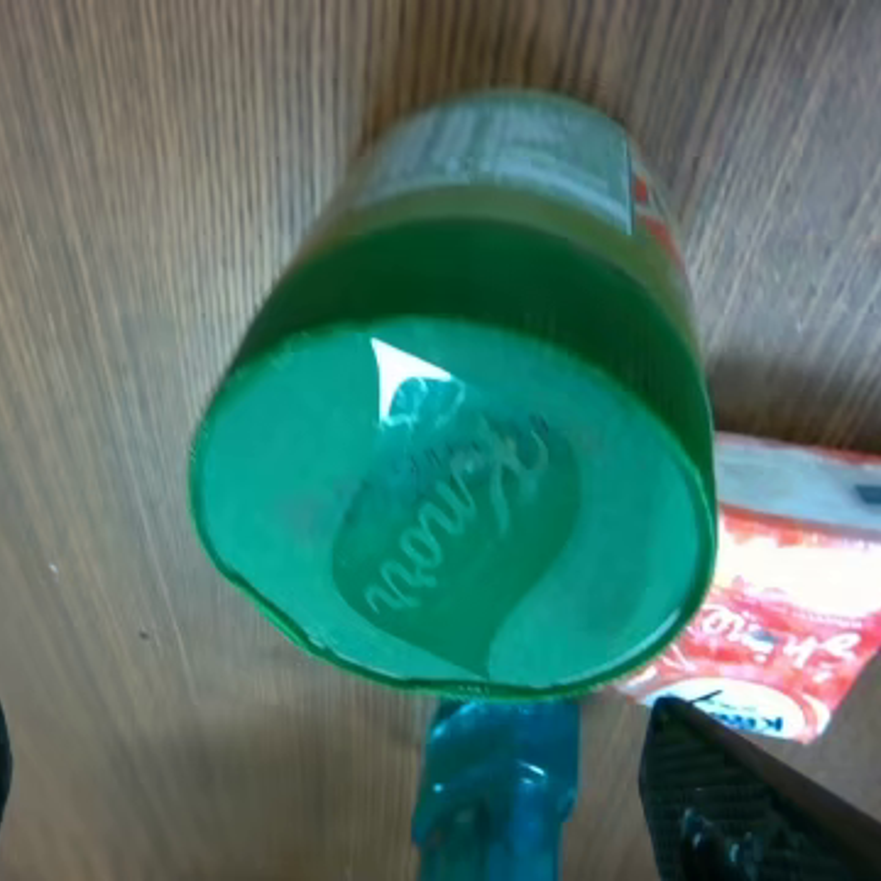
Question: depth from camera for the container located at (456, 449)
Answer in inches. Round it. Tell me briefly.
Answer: The z-distance from the camera to the container located at (456, 449) is 3 in.

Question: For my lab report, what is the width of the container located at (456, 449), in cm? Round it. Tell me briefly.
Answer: The container located at (456, 449) is approximately 6 cm in width.

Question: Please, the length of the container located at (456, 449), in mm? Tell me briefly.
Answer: The actual length of the container located at (456, 449) is close to 94 mm.

